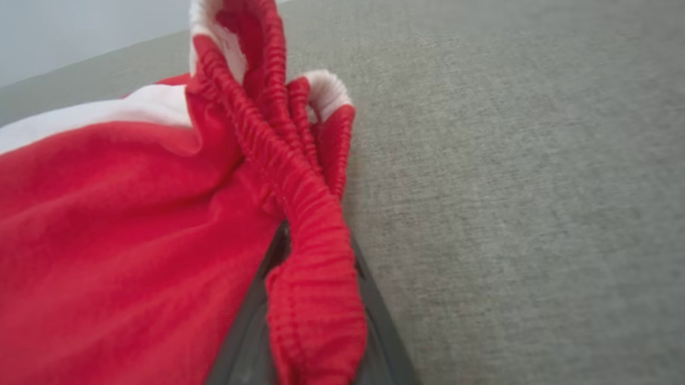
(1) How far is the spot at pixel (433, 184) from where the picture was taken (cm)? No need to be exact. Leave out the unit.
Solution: 11
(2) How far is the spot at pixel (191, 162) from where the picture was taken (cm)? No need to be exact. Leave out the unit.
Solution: 12
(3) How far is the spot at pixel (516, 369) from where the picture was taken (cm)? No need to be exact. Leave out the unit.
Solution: 8
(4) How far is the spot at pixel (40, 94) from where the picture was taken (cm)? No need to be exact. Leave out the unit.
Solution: 25
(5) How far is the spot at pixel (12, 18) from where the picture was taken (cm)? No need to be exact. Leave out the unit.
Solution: 43
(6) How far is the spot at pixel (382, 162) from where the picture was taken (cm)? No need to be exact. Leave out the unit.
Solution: 12
